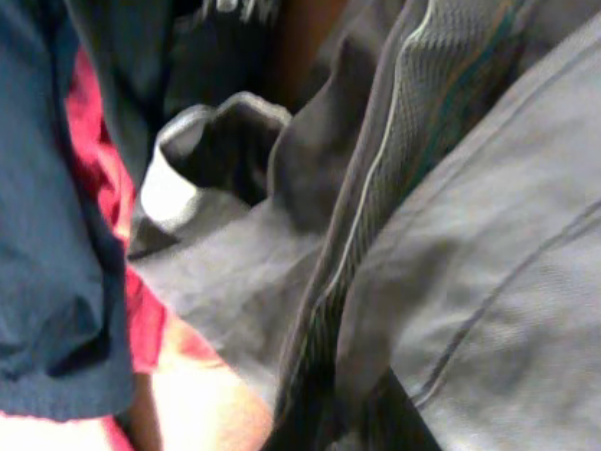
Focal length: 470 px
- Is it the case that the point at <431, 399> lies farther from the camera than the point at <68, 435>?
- No.
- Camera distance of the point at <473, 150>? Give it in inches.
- About 5.5 inches.
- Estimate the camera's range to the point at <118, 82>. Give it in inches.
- About 5.9 inches.
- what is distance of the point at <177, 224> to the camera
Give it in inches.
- About 6.6 inches.
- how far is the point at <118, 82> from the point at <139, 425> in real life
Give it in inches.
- About 8.5 inches.
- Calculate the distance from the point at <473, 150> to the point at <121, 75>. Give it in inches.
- About 4.4 inches.
